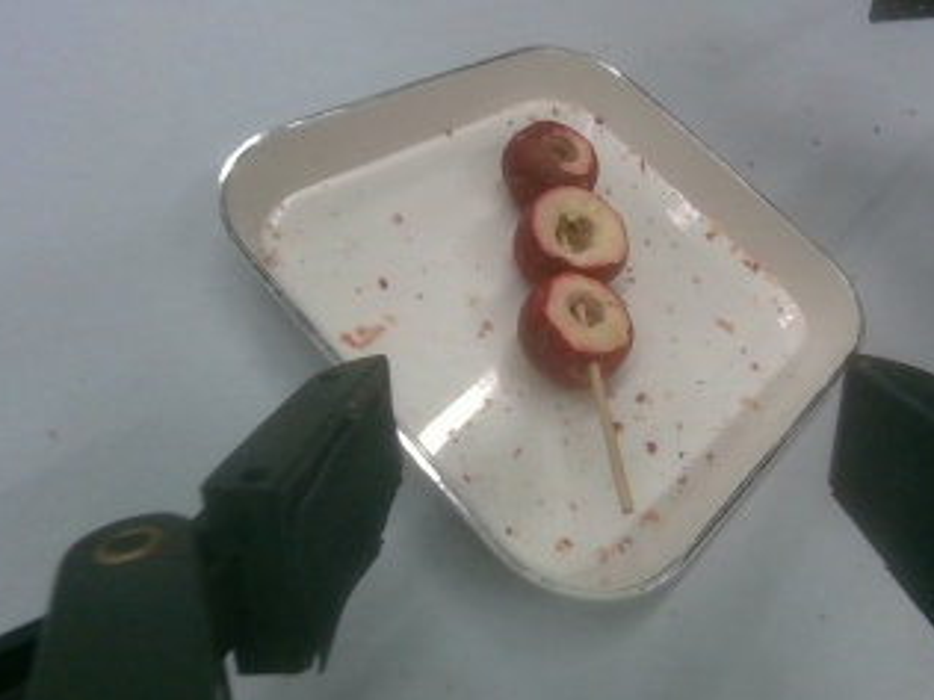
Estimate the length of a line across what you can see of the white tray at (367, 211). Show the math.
Physical size ≈ 15.4 cm
Edge pixels: (360, 104), (745, 489)
Apparent size = sqrt((745 - 360)^2 + (489 - 104)^2) = 544 px
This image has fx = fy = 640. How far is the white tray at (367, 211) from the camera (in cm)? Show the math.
Depth = focal length * physical size / apparent size = 640 * 15.4 / 544 = 18.1 cm
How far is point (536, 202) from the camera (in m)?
0.178
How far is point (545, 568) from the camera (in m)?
0.147
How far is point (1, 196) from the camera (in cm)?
15.8
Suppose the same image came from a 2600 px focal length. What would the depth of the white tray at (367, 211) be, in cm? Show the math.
Depth = focal length * physical size / apparent size = 2600 * 15.4 / 544 = 73.6 cm
